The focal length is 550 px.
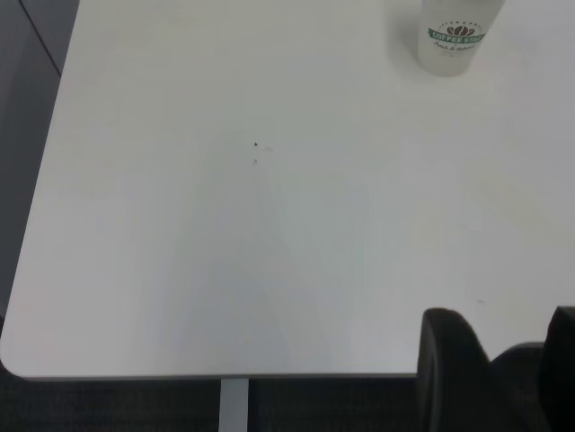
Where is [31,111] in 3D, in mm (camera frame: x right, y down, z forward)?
(-428, -182, 910)

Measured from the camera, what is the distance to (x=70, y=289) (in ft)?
1.627

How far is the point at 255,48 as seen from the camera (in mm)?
617

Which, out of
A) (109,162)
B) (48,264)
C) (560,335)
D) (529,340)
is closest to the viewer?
(560,335)

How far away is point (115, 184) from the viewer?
1.779ft

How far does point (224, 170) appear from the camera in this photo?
1.798ft

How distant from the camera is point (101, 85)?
595 mm

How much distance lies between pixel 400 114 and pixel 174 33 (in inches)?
10.67

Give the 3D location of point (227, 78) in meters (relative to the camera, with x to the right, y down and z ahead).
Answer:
(-0.071, -0.156, 0.599)

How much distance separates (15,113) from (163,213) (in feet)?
1.585

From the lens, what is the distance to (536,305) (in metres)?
0.483

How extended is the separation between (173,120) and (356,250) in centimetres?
23.6

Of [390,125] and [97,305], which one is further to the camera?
[390,125]

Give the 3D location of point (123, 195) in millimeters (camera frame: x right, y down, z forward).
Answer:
(-165, -26, 536)

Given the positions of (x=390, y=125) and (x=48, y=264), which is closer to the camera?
(x=48, y=264)

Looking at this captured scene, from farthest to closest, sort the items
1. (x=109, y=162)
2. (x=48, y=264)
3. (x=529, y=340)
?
(x=109, y=162)
(x=48, y=264)
(x=529, y=340)

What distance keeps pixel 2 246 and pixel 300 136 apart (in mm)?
543

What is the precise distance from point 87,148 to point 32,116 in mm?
425

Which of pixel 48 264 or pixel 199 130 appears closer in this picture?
pixel 48 264

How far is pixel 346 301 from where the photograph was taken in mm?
487

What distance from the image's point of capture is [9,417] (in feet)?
4.062

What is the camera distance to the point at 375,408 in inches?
47.79

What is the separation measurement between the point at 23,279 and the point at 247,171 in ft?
0.744
